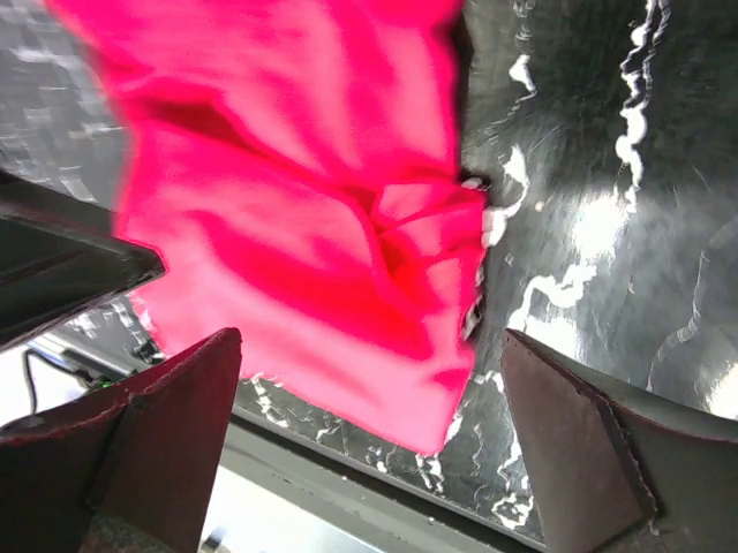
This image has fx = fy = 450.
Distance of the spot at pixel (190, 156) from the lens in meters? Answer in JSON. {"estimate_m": 0.208}
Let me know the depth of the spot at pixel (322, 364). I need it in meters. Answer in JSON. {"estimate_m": 0.242}
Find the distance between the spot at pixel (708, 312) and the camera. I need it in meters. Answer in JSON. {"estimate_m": 0.172}
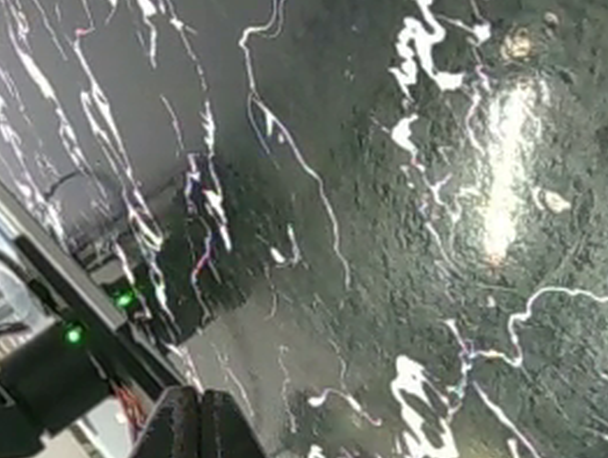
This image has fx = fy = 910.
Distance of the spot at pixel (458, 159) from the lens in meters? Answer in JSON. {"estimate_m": 0.178}
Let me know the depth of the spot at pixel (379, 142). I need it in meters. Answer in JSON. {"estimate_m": 0.197}
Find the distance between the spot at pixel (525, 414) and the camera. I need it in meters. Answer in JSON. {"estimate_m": 0.212}
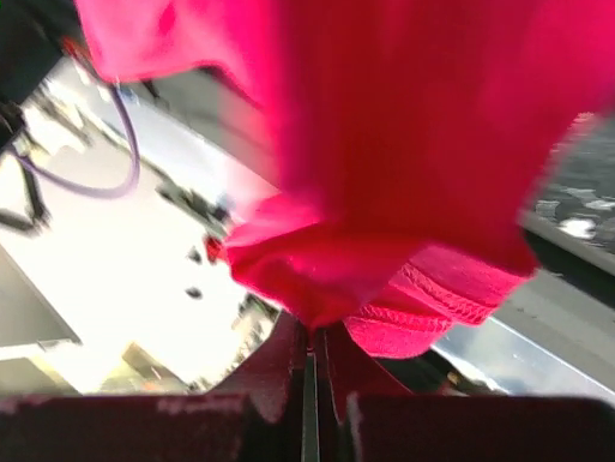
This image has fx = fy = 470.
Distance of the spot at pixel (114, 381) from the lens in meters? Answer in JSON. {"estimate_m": 2.234}
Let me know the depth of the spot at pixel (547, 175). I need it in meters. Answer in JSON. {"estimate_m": 0.140}
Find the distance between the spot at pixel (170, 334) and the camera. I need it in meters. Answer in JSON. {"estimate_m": 2.321}
